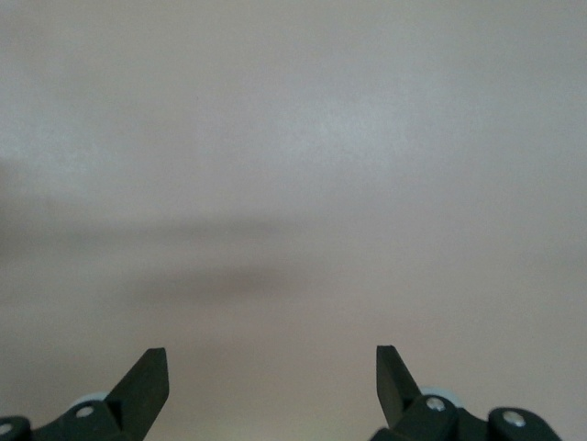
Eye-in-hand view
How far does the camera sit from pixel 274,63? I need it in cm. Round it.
56 cm
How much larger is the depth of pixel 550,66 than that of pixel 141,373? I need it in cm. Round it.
43 cm
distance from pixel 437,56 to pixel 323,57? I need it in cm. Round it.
18 cm
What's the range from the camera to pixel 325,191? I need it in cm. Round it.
58 cm
